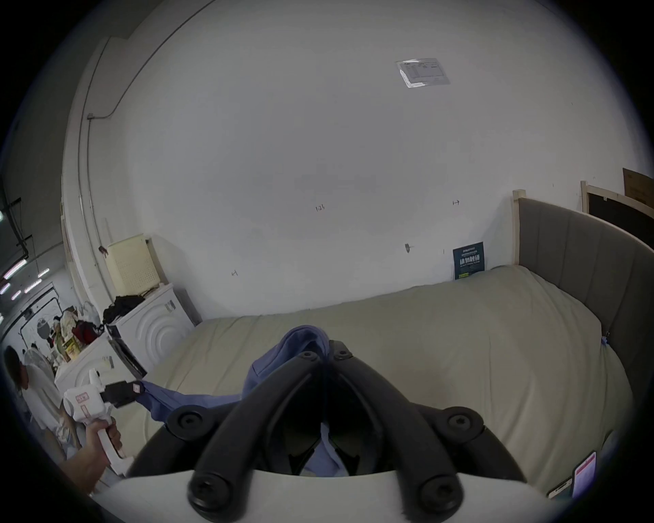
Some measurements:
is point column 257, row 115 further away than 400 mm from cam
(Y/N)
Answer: Y
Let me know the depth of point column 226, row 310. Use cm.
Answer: about 124.3 cm
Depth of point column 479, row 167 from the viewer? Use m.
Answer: about 0.630 m
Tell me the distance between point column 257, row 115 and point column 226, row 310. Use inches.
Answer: about 49.0 in
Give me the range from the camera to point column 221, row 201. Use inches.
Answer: about 37.1 in
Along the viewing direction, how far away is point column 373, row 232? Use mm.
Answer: about 851 mm
